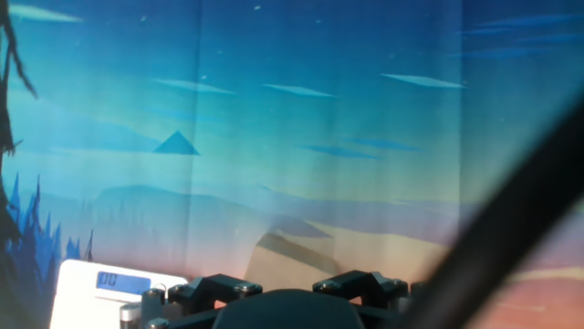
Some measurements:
The camera depth at point (235, 272) is 33.2 cm.
The camera depth at point (547, 115) is 32.4 cm.
The distance from point (316, 122) to point (275, 104) is 3.7 cm.
Point (316, 122) sits 33.5 cm from the camera.
From the lens, point (138, 129) is about 34.3 cm away.
